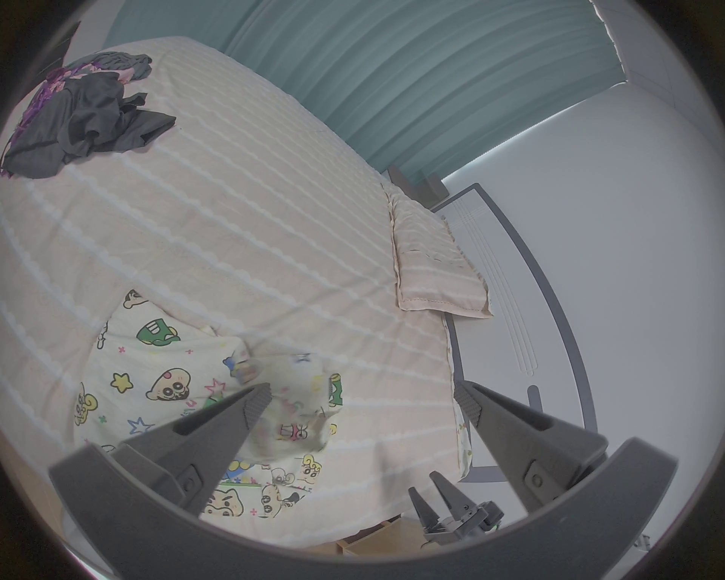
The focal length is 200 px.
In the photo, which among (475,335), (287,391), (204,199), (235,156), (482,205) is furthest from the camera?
(482,205)

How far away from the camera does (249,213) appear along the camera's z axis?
0.327 m

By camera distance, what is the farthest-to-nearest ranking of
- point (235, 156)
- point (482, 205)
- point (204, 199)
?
point (482, 205), point (235, 156), point (204, 199)

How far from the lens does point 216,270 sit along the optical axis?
0.248m

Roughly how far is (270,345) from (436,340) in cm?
58.4

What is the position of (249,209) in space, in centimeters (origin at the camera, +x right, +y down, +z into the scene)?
(-21.7, -15.7, 32.9)

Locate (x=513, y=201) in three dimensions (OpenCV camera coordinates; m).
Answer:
(0.823, -0.480, 0.838)

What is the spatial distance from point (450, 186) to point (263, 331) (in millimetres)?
1520

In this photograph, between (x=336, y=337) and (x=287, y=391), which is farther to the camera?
(x=336, y=337)

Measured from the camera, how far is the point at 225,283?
253 millimetres

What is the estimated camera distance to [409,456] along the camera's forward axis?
0.362 metres

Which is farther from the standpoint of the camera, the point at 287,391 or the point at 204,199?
the point at 204,199

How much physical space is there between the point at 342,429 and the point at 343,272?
327 millimetres

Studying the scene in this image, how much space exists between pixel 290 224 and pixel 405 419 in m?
0.513

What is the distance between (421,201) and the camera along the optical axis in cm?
139.6

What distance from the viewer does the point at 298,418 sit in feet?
0.723

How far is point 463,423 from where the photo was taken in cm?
56.9

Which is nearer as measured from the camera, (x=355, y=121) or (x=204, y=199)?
(x=204, y=199)

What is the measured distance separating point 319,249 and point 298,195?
0.163 meters

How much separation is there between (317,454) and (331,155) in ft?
3.031

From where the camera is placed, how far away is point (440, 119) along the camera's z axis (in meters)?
1.009

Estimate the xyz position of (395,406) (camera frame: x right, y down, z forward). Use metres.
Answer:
(0.076, 0.264, 0.401)

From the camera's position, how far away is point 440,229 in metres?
0.967
